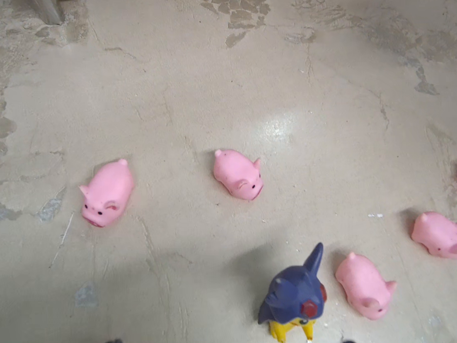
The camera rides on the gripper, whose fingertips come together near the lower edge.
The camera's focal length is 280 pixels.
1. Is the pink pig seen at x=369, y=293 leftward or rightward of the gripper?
Right.
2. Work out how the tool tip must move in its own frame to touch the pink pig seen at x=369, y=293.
Right by 0.107 meters, down by 0.084 meters, forward by 0.086 meters.
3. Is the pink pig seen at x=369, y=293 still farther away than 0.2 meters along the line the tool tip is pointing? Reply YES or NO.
NO.
